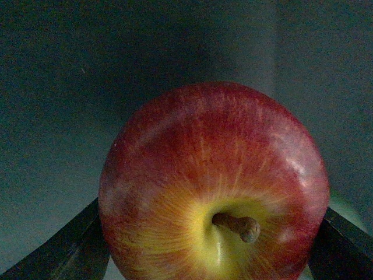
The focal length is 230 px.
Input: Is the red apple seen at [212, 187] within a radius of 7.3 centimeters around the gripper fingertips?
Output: yes
